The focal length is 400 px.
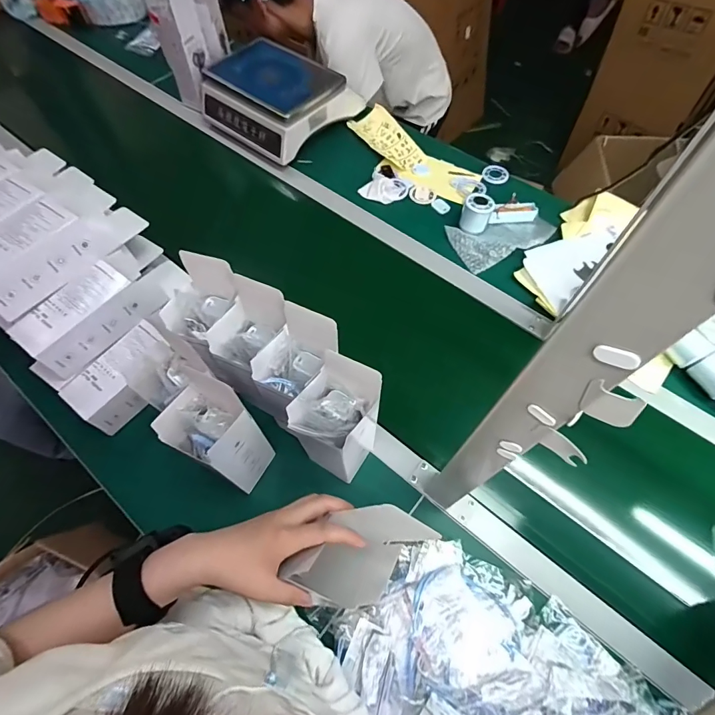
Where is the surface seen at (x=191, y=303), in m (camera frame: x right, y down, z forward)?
(-0.222, -0.072, 0.539)

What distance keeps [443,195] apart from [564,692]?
0.84 metres

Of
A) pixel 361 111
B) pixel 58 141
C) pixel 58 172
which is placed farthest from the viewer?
pixel 58 141

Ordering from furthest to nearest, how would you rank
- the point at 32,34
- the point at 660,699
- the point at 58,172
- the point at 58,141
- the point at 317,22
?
the point at 58,141
the point at 32,34
the point at 317,22
the point at 58,172
the point at 660,699

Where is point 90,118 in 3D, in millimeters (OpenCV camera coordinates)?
(-999, -895, 1508)

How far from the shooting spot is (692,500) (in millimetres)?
737

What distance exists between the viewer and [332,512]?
1.242 ft

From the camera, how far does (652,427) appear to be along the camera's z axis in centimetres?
80.8

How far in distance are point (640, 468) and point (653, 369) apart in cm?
26.2

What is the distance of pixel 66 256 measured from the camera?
0.58 metres

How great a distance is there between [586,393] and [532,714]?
0.44 meters

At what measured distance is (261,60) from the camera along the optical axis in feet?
2.98

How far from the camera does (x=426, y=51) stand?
122.4 cm

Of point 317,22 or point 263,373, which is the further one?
point 317,22

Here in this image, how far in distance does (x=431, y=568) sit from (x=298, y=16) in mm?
1400

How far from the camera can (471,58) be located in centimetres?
189.5

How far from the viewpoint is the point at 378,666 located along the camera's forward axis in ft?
1.54

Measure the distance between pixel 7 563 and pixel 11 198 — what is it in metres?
0.77

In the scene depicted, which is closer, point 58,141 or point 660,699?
point 660,699

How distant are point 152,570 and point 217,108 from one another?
97.9 cm

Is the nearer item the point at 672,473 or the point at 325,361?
the point at 325,361

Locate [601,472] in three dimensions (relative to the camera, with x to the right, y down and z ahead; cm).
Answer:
(54.7, 25.7, 90.4)

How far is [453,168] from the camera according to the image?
2.986 feet
